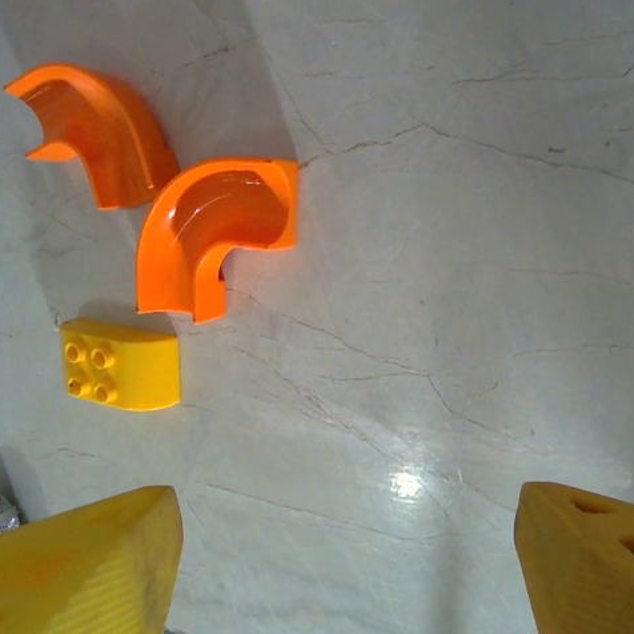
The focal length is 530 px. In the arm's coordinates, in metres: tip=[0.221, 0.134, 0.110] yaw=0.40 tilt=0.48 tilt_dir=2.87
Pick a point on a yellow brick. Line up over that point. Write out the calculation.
Yellow brick: pixel (121, 364)
Going straight down, the gripper lands at: (455, 370)
Error right in the image ≈ -0.139 m
Error up in the image ≈ -0.006 m
Image right, in the arm's axes = (cos(yaw), sin(yaw)) = (cos(0.40), sin(0.40)) = (0.921, 0.389)
Image up, in the arm's axes = (-sin(yaw), cos(yaw)) = (-0.389, 0.921)
Move = error right · image right + error up · image up = -0.139 · (0.921, 0.389) + (-0.006) · (-0.389, 0.921) = (-0.126, -0.060) m
Goal = tip + move = (0.221, 0.134) + (-0.126, -0.060) = (0.095, 0.074) m
Distance to move = √((-0.126)² + (-0.060)²) = 0.140 m
Already lined up (within 0.02 m)? 0.140 ≥ 0.02, so no
